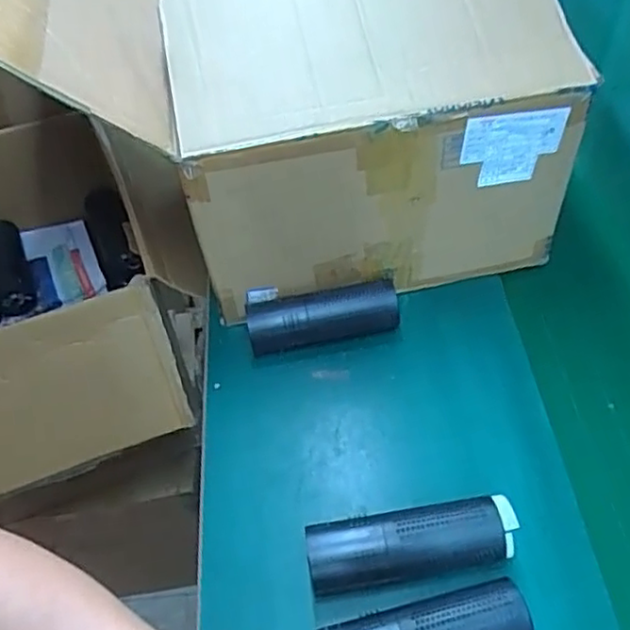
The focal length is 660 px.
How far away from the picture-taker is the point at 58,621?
323mm

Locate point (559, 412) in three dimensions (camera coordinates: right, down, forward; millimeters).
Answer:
(245, 98, 666)

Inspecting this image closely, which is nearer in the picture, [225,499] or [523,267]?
[225,499]

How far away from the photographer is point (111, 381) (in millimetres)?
765

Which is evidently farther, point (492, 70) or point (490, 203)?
point (492, 70)

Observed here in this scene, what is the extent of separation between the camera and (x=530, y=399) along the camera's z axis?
653mm

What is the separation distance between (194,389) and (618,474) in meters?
0.689

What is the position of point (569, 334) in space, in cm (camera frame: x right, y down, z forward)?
(27.0, 2.1, 70.7)

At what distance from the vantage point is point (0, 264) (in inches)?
38.31

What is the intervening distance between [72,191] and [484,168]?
656 millimetres

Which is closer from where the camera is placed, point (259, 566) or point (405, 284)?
point (259, 566)

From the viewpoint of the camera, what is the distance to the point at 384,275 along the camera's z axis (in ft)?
2.399

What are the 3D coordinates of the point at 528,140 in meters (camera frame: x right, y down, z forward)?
(0.202, -0.164, 0.628)

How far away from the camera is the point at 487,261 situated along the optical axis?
2.458ft

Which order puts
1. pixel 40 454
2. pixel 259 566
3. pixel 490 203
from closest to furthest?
pixel 259 566, pixel 490 203, pixel 40 454

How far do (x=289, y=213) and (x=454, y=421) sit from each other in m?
0.262

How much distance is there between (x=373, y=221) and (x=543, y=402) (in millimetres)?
253

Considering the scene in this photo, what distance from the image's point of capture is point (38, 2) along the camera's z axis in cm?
56.6

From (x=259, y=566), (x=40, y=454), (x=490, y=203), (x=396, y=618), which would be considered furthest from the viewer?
(x=40, y=454)

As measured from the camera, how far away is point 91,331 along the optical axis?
2.457 feet

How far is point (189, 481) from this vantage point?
1019 mm

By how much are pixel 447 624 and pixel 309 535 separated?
0.128m

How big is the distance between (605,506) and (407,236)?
0.327m
